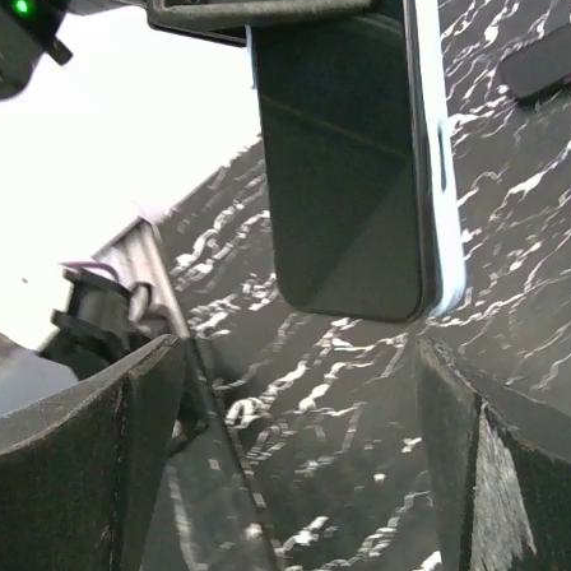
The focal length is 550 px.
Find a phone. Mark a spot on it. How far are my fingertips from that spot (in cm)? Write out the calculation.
Where the fingertips would meet: at (295, 348), depth ~ 14.9 cm
Phone: at (366, 232), depth ~ 18.9 cm
Ahead = object depth - fingertip depth = 18.9 - 14.9 = 4.0 cm
Right of the fingertips ~ 2.2 cm
Down from the fingertips ~ -3.5 cm
Straight-line distance = sqrt(ahead**2 + right**2 + down**2) = sqrt(4.0**2 + 2.2**2 + (-3.5)**2) = 5.8 cm
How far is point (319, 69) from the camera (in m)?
0.182
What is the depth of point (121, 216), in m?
0.780
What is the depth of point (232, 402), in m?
0.523
